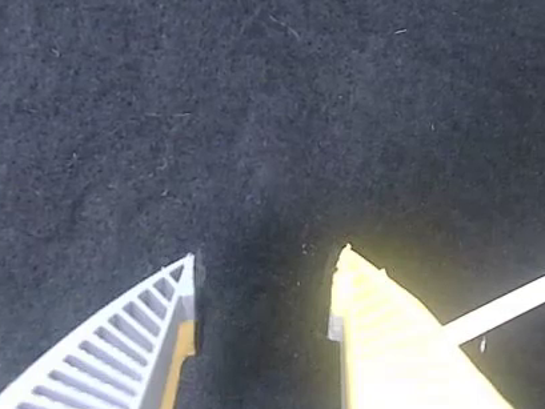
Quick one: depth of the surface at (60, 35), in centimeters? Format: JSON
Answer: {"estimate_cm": 14.9}
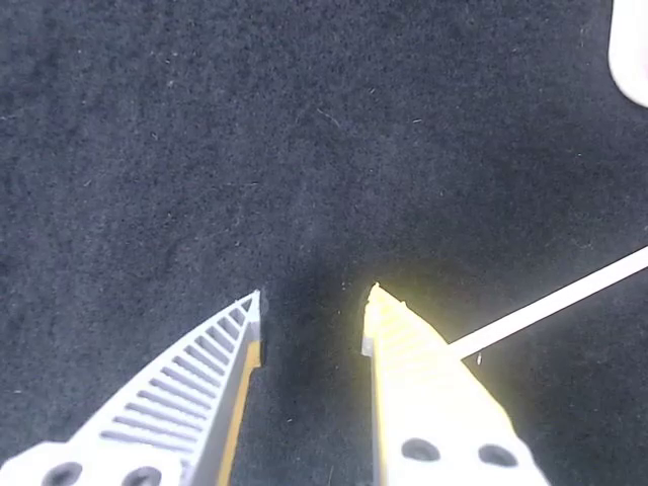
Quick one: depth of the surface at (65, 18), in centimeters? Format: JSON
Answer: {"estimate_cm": 15.1}
